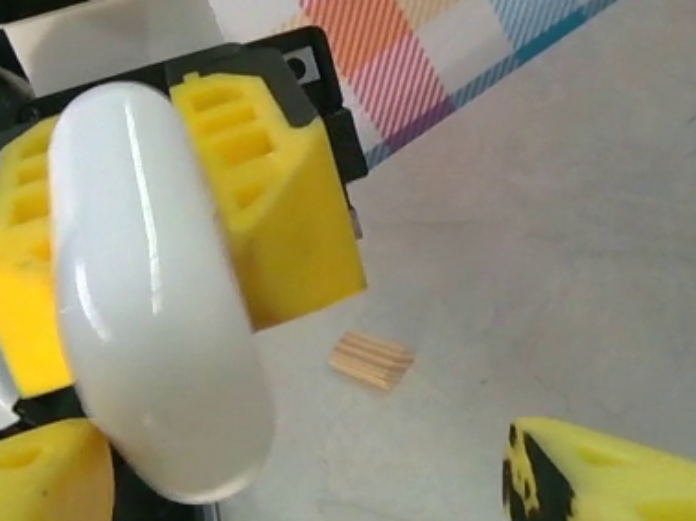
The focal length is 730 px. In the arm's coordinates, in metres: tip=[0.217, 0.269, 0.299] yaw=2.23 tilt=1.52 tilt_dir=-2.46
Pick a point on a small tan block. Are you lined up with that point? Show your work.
Small tan block: at (371, 359)
Spot straight below the gripper: (306, 455)
Error right in the picture ~ -0.096 m (measured in the arm's xy plane; from this camera angle, the point appears right of the landing spot)
Error up in the picture ~ 0.325 m
Picture right, in the arm's axes = (cos(yaw), sin(yaw)) = (cos(2.23), sin(2.23)) = (-0.612, 0.790)
Picture up, in the arm's axes = (-sin(yaw), cos(yaw)) = (-0.790, -0.612)
Move = error right * picture right + error up * picture up = -0.096 * (-0.612, 0.790) + 0.325 * (-0.790, -0.612) = (-0.198, -0.275) m
Goal = tip + move = (0.217, 0.269) + (-0.198, -0.275) = (0.019, -0.006) m
Length of the move = sqrt((-0.198)**2 + (-0.275)**2) = 0.339 m
Lined up (within 0.02 m)? 0.339 >= 0.02, so no
